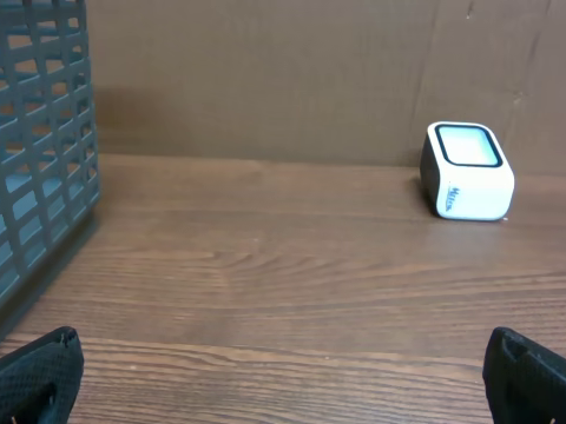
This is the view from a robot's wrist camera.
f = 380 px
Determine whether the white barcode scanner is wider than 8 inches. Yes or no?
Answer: No
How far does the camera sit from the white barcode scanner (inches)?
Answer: 17.9 inches
